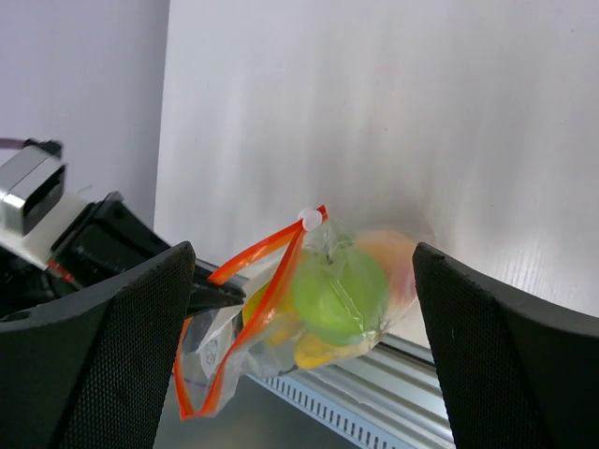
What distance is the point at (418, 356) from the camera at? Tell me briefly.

40.0 cm.

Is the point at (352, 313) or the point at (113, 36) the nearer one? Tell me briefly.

The nearer one is the point at (352, 313).

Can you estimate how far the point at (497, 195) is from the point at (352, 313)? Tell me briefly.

My estimate is 18.3 cm.

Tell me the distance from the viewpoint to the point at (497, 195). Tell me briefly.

Its depth is about 34.4 cm.

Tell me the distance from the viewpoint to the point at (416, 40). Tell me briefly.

Estimated at 38.0 cm.

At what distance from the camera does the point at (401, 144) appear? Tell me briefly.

Depth: 39.6 cm.

